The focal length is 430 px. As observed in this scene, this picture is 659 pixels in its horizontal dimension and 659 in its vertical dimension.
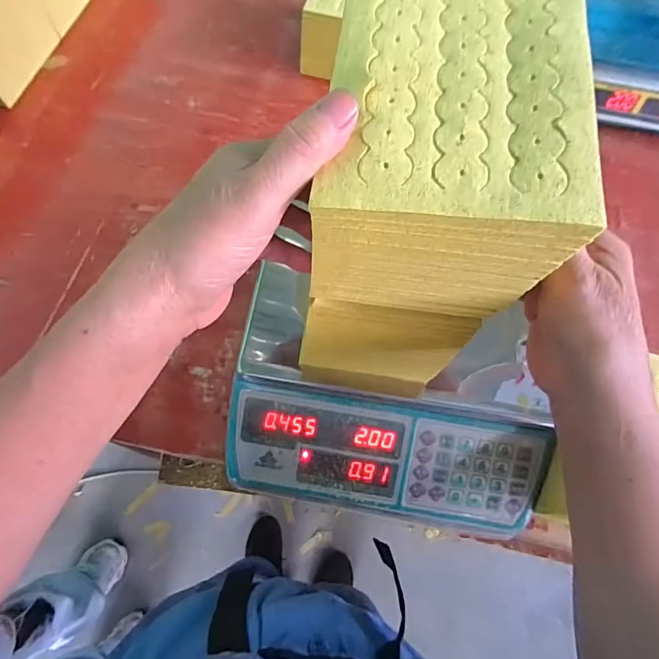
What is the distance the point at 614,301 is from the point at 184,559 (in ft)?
4.149

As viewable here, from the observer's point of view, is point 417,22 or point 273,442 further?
point 273,442

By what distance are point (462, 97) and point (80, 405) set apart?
21.6 centimetres

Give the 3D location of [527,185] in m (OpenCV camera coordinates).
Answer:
(0.080, -0.058, 0.174)

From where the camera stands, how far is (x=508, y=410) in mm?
393

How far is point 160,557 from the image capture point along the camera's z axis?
1.165 meters

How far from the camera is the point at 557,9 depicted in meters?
0.203

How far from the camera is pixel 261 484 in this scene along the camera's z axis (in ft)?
1.367

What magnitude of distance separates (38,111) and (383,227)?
673 mm

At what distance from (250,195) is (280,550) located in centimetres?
119.0

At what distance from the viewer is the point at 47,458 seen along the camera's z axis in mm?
194

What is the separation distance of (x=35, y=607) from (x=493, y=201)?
1021 mm

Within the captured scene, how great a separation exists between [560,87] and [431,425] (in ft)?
0.959

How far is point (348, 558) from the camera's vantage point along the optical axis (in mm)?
1206

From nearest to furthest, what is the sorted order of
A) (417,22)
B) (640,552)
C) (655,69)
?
(417,22) < (640,552) < (655,69)

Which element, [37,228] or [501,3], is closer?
[501,3]

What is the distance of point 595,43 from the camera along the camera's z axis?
619 mm

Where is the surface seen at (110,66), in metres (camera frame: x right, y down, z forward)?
(-0.342, -0.410, 0.648)

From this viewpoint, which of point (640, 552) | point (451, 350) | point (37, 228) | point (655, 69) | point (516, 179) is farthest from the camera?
point (655, 69)

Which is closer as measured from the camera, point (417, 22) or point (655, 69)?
point (417, 22)

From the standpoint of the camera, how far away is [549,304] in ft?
0.780

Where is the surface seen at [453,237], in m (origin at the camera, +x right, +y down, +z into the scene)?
(0.054, -0.040, 0.188)

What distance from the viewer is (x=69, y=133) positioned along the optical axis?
0.598m
